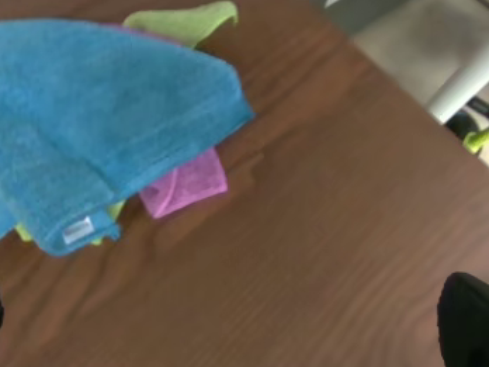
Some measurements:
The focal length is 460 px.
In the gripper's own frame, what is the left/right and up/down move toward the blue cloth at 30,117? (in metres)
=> Left 0.132 m, down 0.048 m.
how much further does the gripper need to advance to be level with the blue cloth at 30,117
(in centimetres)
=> 22.5 cm.
